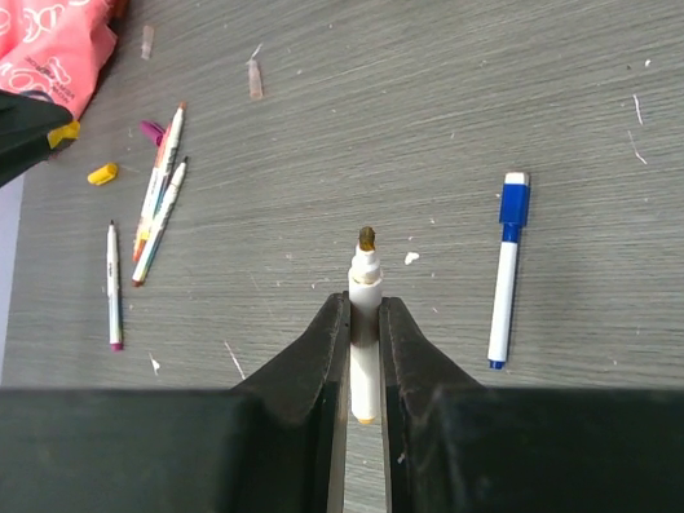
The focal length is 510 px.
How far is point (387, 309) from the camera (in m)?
0.128
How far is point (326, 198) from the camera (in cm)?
37.3
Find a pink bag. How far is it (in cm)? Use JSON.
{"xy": [39, 34], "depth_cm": 55.1}
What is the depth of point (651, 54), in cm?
26.4
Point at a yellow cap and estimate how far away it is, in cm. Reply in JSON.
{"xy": [102, 175], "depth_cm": 53.3}
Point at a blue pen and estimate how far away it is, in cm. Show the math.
Pixel: (516, 182)
Edge pixels: (496, 369), (518, 172)
Apparent span = √((518 − 496)² + (369 − 172)²) = 198 px
Actual span ≈ 11.0 cm
Distance = focal length × actual span ÷ apparent span = 510 × 11.0 ÷ 198 = 28.3 cm
